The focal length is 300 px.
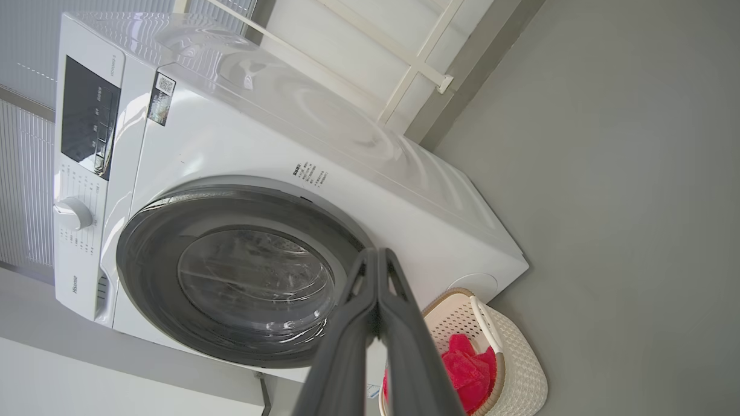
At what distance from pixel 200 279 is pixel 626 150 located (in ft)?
2.835

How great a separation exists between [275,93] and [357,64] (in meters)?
0.900

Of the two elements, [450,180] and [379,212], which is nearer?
[379,212]

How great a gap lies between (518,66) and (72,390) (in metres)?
2.526

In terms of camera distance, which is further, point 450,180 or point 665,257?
point 450,180

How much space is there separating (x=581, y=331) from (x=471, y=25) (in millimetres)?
1311

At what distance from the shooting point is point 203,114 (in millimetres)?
417

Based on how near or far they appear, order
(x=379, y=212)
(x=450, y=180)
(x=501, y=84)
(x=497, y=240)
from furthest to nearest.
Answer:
(x=501, y=84)
(x=450, y=180)
(x=497, y=240)
(x=379, y=212)

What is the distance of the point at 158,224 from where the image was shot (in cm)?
45.9

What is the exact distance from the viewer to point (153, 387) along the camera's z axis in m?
1.495

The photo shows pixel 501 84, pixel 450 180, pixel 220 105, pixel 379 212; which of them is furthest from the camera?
pixel 501 84

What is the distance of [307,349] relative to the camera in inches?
25.24

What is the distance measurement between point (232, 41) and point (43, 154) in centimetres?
128.8

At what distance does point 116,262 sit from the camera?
1.628 feet

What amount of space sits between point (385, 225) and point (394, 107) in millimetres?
953

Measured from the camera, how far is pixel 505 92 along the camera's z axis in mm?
1025

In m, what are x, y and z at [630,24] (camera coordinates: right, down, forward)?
(0.580, -0.410, 0.671)

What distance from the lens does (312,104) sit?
64.8cm

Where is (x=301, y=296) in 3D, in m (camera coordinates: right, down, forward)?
(-0.157, 0.200, 0.657)

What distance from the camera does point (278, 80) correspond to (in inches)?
25.98

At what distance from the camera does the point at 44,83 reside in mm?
1150

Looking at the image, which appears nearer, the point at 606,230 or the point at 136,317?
the point at 606,230

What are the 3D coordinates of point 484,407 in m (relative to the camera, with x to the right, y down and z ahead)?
(0.165, 0.287, 0.401)
